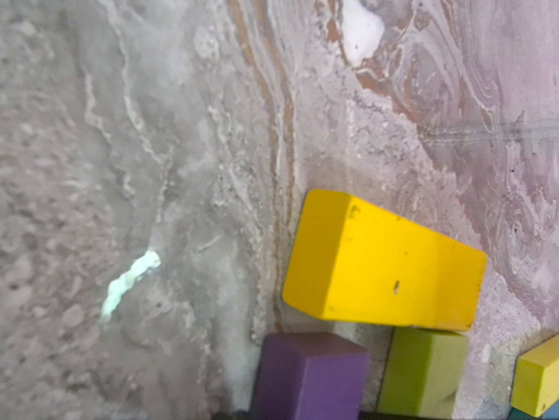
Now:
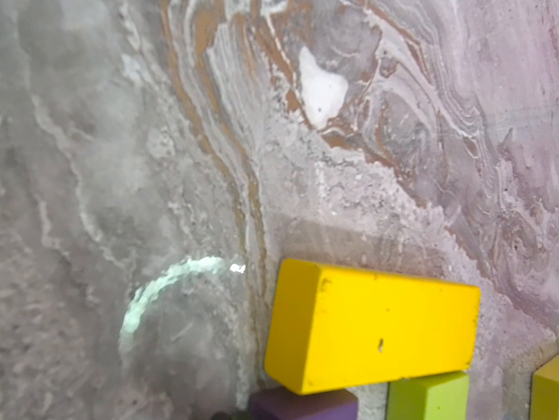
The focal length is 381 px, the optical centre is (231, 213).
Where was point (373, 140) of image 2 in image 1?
[401, 90]
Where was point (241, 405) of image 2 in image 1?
[257, 332]
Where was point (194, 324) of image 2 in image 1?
[221, 237]
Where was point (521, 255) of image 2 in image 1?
[520, 239]
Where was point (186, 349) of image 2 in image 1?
[212, 261]
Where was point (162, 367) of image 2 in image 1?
[188, 275]
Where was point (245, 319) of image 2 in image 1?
[269, 244]
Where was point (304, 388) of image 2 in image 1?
[325, 312]
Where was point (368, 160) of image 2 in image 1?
[395, 110]
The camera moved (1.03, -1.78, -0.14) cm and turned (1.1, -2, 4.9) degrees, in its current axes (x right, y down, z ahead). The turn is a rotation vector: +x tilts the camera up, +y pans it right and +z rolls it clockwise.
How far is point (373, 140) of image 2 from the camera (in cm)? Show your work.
Match in image 1: (401, 90)
Lens distortion: small, but non-square pixels can throw off triangulation
Estimated depth ≈ 12.5 cm
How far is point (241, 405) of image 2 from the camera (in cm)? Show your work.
Match in image 1: (257, 332)
Lens distortion: small, but non-square pixels can throw off triangulation
Estimated depth ≈ 10.2 cm
